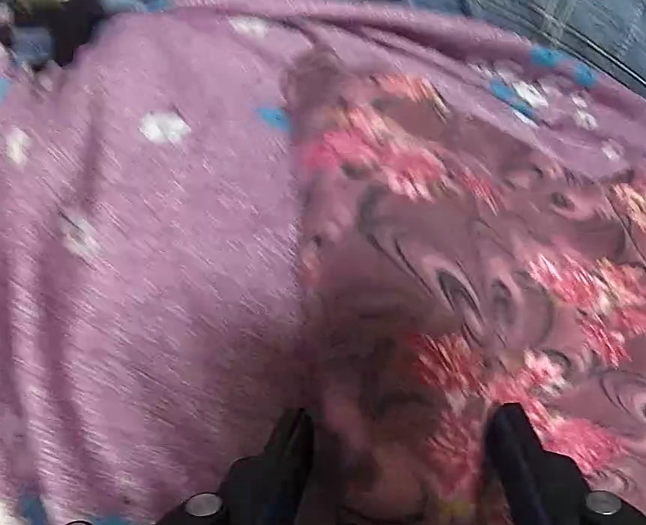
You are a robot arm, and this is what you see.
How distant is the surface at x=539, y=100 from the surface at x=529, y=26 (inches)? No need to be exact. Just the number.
2
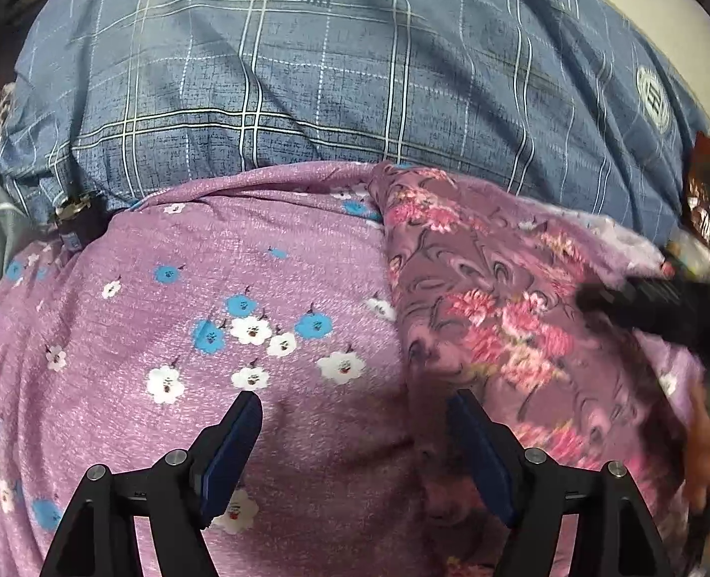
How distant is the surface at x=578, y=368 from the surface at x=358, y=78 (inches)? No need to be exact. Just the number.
13
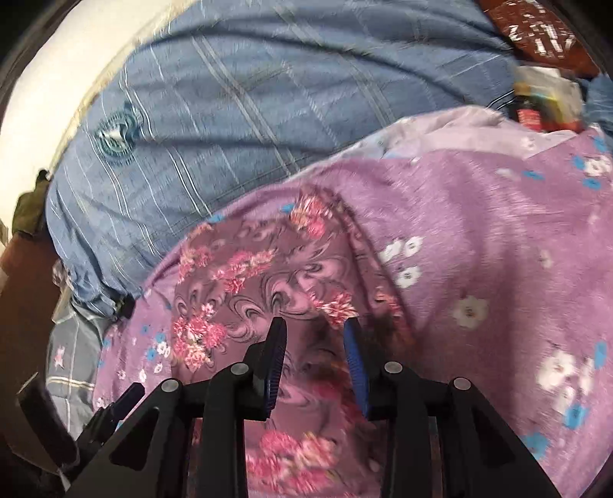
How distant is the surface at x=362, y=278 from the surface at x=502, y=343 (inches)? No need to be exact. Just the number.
4
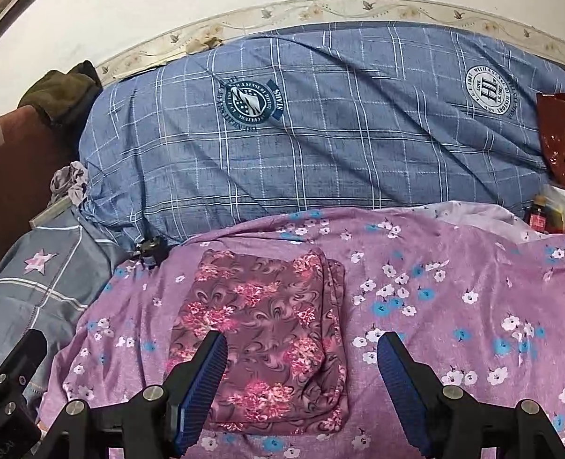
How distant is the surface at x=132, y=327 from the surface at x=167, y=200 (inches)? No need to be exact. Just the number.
12
